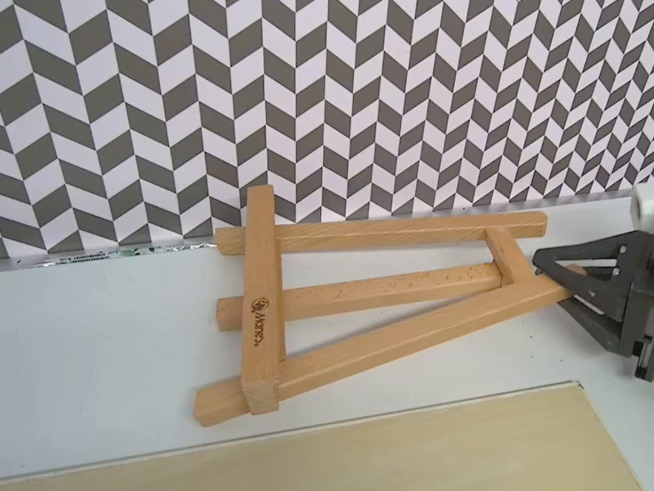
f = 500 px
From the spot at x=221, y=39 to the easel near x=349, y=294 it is 210 millimeters.
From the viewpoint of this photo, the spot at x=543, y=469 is 309 millimeters away.
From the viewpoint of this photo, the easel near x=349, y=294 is 407 millimeters away.
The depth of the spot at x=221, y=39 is 388 millimeters.
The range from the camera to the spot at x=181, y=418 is 330 millimeters.
